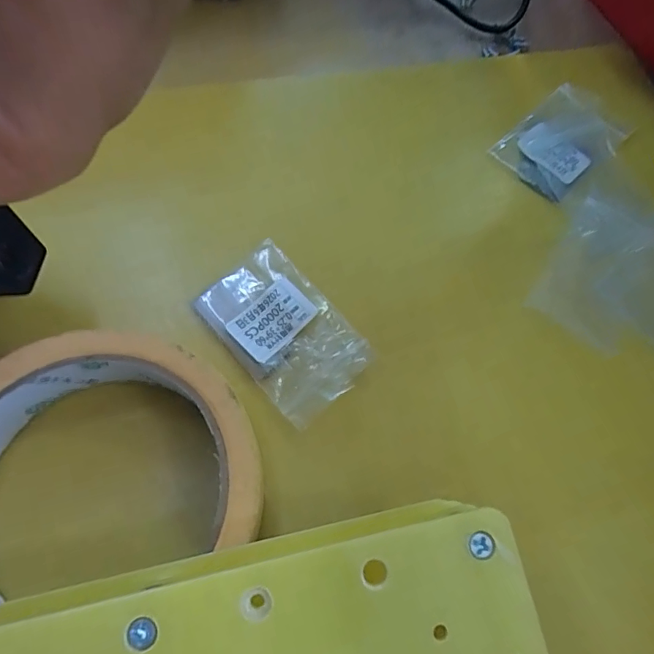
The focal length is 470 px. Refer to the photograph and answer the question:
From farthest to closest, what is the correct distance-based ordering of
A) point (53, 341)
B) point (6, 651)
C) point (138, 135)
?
1. point (138, 135)
2. point (53, 341)
3. point (6, 651)

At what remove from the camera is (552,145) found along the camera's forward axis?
21.5cm

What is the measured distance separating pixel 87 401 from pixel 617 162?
0.24 meters

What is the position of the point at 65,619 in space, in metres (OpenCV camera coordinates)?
(-0.049, 0.055, 0.090)

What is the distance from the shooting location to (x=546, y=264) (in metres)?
0.19

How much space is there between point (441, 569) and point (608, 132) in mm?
215

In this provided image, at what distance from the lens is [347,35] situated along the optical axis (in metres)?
0.25

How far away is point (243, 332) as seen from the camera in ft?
0.57

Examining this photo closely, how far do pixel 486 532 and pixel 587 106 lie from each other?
0.21 meters

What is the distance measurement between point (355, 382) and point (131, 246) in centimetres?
16.1

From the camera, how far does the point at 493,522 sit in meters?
0.10

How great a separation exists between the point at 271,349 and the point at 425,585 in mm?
96

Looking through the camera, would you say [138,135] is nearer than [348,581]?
No

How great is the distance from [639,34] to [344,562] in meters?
0.31

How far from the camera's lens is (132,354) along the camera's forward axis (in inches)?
5.87

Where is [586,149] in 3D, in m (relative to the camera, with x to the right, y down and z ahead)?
(0.118, -0.081, 0.216)

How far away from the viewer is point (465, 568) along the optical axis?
0.323 feet

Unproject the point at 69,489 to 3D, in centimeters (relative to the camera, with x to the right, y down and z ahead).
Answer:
(-8.3, 5.2, 15.3)

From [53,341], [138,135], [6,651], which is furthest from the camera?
[138,135]

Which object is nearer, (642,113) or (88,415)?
(88,415)

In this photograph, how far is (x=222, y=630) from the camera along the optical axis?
9.1cm

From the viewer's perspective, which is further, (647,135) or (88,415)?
(647,135)

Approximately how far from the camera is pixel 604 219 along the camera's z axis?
19.9cm
